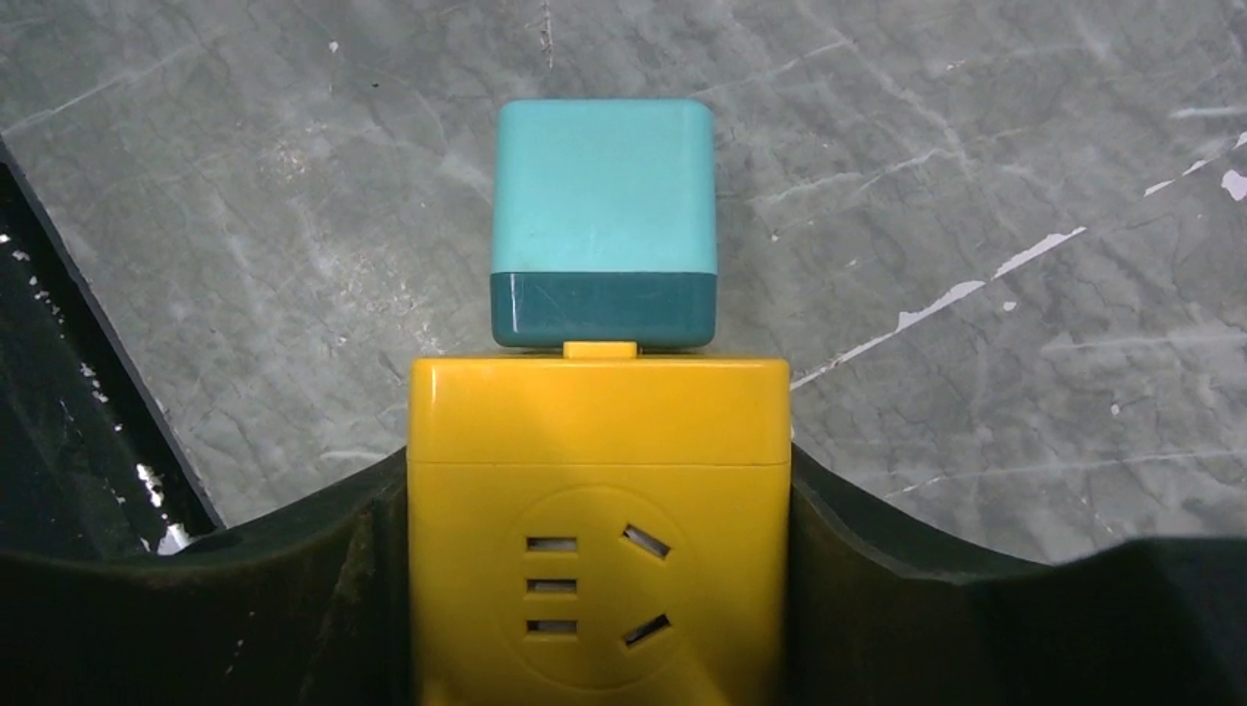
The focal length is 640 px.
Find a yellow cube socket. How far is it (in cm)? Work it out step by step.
Location: (599, 459)
Edge pixels: (411, 524), (785, 524)
Size in pixels = 785 - 411 = 374 px
Real size ≈ 5.7 cm
Depth = focal length · real size / size in pixels = 640 · 5.7 / 374 = 9.8 cm
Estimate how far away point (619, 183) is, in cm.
11.2
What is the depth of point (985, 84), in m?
0.151
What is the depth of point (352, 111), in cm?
15.2
